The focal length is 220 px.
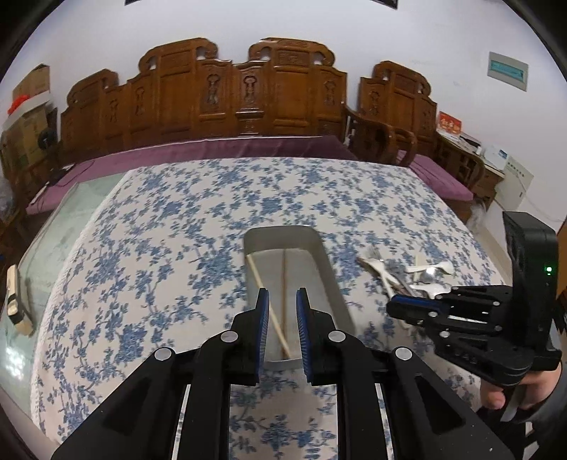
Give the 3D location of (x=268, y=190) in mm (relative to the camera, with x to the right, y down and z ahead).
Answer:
(-35, -125, 528)

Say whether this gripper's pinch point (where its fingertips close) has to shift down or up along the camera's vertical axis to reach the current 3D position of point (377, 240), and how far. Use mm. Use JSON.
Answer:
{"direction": "up", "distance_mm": 36}

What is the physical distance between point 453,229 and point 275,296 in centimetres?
54.3

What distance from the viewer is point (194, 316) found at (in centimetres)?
28.0

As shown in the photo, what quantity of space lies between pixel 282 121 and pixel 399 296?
4.104 ft

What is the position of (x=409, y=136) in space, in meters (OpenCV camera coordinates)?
(0.566, -0.472, 0.779)

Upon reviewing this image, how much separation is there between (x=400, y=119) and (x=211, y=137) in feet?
4.232

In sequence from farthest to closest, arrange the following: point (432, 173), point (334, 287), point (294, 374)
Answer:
1. point (432, 173)
2. point (334, 287)
3. point (294, 374)

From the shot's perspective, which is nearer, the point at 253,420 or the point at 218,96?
the point at 253,420

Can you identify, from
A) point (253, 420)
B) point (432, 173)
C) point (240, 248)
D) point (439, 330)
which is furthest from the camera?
point (432, 173)

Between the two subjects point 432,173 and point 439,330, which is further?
point 432,173

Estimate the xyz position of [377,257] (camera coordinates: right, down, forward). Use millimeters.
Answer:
(181, 32, 391)

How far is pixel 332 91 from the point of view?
3.594ft

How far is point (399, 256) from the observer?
398mm

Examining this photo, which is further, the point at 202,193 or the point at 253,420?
the point at 202,193

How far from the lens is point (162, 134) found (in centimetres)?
107.7

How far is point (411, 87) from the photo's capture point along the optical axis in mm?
1070

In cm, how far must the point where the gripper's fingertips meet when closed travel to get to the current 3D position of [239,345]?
5.8

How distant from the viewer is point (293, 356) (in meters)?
0.253

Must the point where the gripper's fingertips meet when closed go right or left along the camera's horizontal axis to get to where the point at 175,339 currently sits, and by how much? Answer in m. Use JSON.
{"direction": "left", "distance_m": 0.147}

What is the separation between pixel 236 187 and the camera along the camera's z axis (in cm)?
53.2

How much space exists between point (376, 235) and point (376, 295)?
15.6cm

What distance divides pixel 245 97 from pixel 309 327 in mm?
1332

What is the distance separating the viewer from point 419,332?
278 mm

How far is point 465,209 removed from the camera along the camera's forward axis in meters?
1.003

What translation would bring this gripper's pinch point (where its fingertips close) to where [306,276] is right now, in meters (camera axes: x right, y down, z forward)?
(0.037, 0.022, 0.218)

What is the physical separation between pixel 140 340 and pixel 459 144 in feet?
6.801
